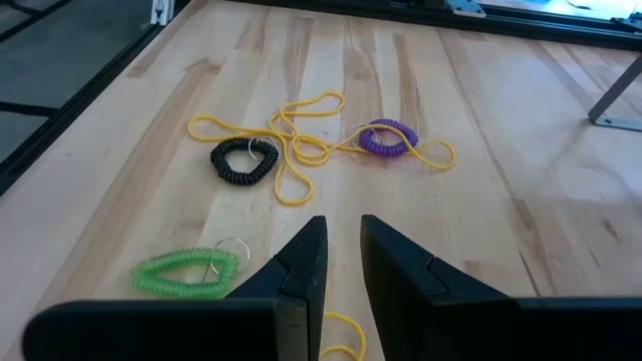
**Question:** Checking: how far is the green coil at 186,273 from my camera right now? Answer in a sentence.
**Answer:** The camera sees the green coil at 186,273 at a depth of 19.7 cm.

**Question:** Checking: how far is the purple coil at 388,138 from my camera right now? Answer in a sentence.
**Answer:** The camera sees the purple coil at 388,138 at a depth of 30.2 cm.

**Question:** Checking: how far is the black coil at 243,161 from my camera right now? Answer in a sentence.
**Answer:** The camera sees the black coil at 243,161 at a depth of 26.5 cm.

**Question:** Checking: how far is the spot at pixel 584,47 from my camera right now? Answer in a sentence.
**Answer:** The camera sees the spot at pixel 584,47 at a depth of 49.5 cm.

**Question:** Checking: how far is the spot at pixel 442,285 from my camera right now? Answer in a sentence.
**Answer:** The camera sees the spot at pixel 442,285 at a depth of 6.3 cm.

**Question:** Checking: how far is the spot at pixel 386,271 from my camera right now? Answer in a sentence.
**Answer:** The camera sees the spot at pixel 386,271 at a depth of 7.9 cm.

